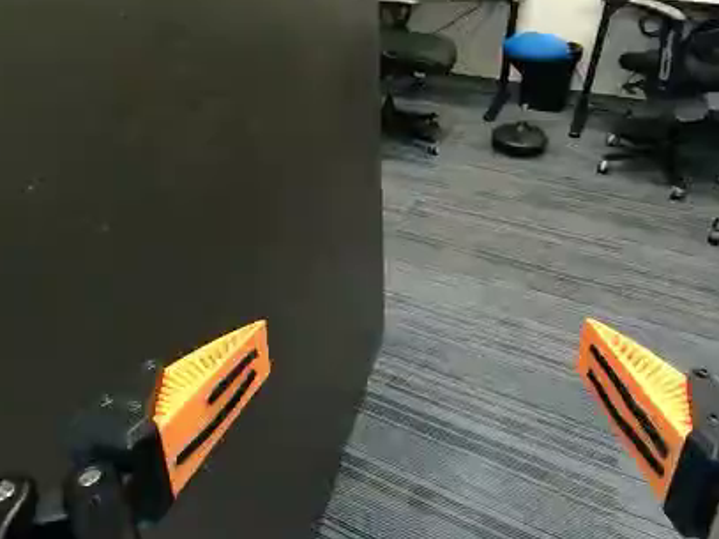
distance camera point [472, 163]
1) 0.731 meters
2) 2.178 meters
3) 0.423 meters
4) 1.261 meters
2
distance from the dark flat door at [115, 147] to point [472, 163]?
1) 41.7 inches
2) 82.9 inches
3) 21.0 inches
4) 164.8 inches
2
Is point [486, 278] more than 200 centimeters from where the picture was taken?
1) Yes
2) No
2
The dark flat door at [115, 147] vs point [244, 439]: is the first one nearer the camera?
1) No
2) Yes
2
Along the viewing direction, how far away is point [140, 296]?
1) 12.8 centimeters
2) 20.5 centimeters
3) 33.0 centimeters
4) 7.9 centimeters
3
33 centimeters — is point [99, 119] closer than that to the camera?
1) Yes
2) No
1
